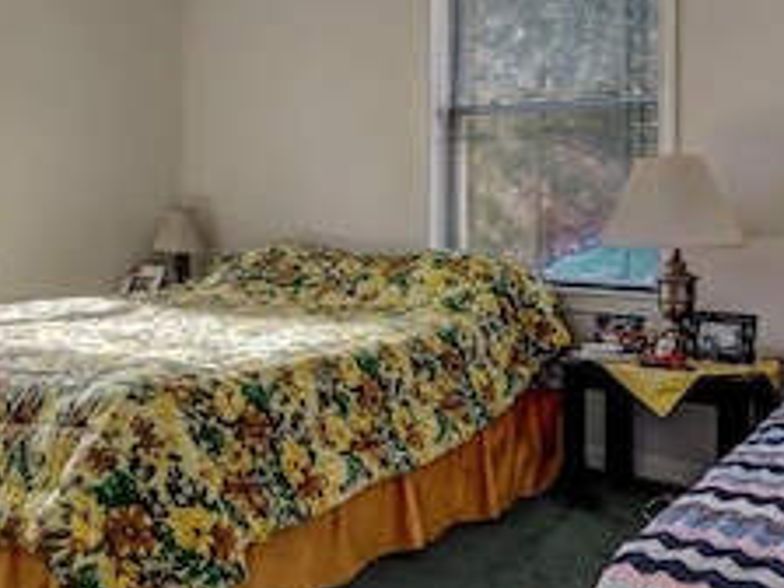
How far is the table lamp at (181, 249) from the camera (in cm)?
455.1
